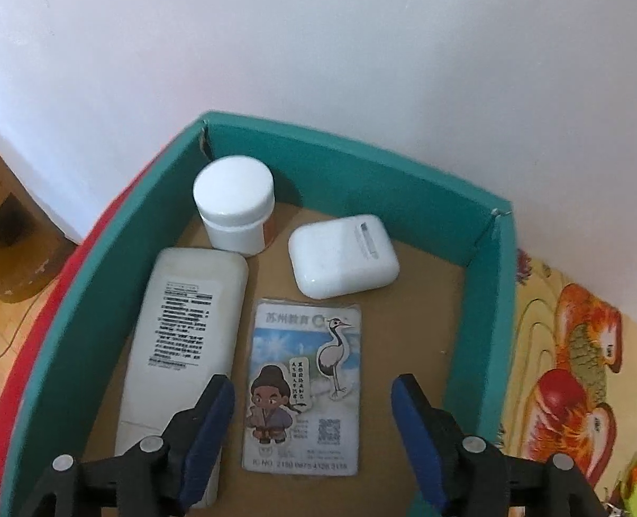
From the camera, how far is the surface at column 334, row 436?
~13.6 cm
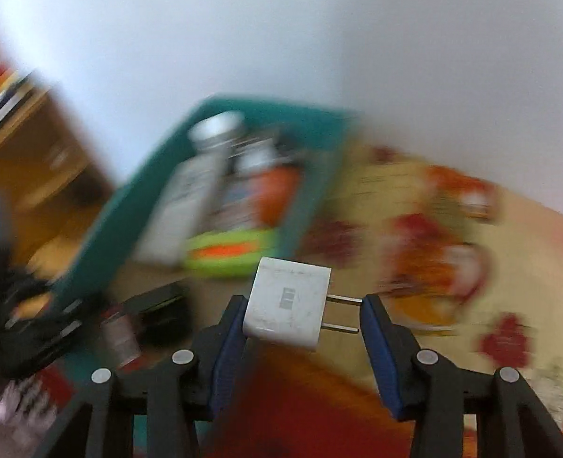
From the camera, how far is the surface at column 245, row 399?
~20.0 cm
